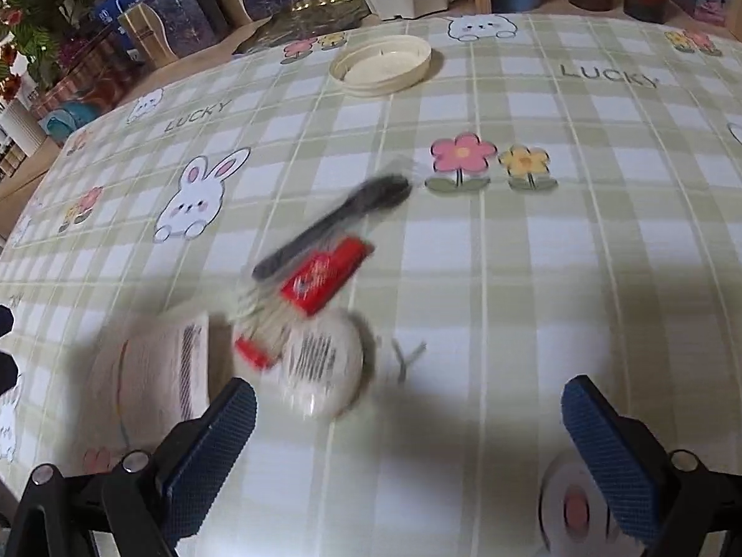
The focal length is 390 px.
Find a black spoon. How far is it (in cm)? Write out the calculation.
Pixel: (387, 191)
Edges: (255, 265), (408, 179)
Span in pixels = √((408 − 255)² + (265 − 179)²) = 176 px
True span ≈ 10.2 cm
Depth = focal length × true span ÷ span in pixels = 390 × 10.2 ÷ 176 = 22.6 cm
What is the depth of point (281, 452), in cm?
15.7
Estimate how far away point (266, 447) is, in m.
0.159
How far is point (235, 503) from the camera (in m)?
0.146
